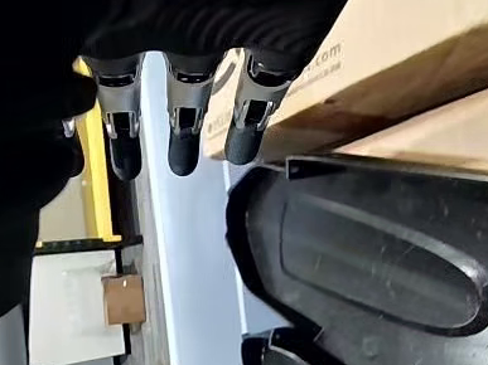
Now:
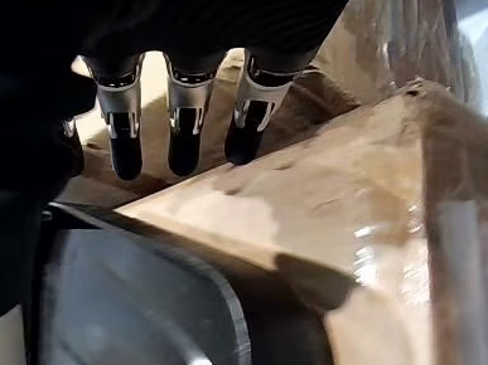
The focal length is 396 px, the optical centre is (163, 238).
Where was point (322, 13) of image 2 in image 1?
on the gripper
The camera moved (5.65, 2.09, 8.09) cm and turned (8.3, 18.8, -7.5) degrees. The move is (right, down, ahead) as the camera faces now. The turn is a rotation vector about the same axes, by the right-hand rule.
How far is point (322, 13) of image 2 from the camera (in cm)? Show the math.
Match in image 1: it moves with the camera, so can't triangulate
Depth by eye ≈ 7.4 cm
